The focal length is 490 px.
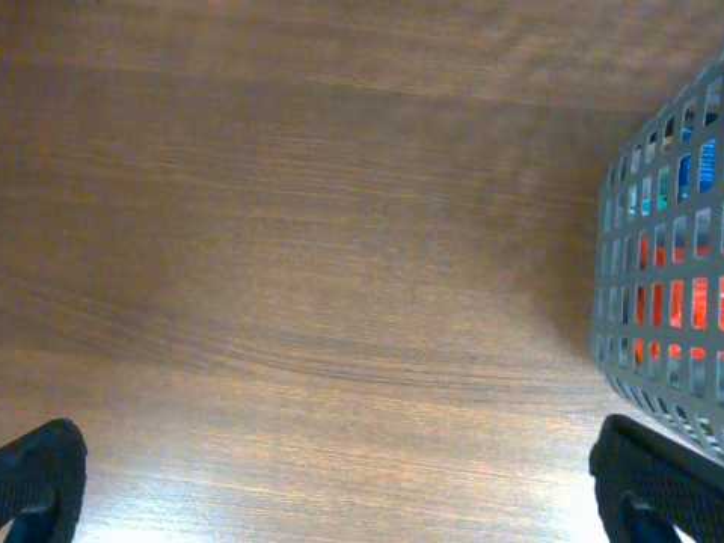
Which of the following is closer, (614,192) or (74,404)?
(614,192)

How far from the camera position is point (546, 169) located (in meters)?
0.445

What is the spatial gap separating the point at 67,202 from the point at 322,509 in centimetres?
37.3

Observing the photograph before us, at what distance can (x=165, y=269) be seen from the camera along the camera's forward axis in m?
0.455

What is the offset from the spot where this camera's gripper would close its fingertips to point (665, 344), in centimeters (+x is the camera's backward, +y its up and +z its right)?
(-17.0, -0.6, 16.7)

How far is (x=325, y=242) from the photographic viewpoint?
45.0cm

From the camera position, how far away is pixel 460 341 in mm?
438

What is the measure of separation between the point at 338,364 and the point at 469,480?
153 mm

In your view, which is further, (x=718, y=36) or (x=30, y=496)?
(x=718, y=36)

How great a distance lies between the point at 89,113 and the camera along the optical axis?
47.1 cm

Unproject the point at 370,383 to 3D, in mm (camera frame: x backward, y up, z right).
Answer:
(-439, -100, 7)

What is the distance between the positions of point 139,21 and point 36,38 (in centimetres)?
10.6

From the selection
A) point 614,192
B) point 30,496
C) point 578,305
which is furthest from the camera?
point 578,305

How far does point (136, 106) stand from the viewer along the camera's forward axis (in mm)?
469

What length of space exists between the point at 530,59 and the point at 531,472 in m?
0.372

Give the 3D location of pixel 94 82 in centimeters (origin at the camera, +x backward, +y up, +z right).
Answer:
(-47.3, 18.6, -26.2)

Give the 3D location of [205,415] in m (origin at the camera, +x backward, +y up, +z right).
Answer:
(-0.443, -0.131, -0.142)

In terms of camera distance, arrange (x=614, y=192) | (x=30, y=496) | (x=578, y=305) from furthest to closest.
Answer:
(x=578, y=305) → (x=614, y=192) → (x=30, y=496)

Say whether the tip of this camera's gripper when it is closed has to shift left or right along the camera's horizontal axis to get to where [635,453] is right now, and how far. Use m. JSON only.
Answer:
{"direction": "right", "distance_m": 0.045}

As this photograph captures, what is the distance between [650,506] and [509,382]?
1.253 feet

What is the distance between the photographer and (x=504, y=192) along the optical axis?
0.445 m

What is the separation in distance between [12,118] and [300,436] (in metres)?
0.418

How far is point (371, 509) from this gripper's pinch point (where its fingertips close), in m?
0.379

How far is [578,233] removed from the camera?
43.9 centimetres

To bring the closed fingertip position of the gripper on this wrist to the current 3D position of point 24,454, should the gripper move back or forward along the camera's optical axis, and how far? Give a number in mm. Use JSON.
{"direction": "back", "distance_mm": 23}

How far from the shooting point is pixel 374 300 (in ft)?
1.456

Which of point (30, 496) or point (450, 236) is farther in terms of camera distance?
point (450, 236)
